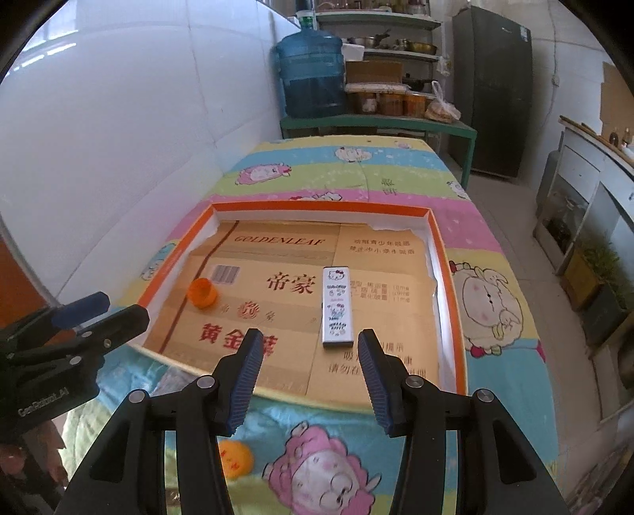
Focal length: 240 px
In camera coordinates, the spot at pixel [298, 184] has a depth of 40.9 cm.
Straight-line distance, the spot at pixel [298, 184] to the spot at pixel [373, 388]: 38.1 cm.
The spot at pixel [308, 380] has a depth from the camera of 17.6 cm.
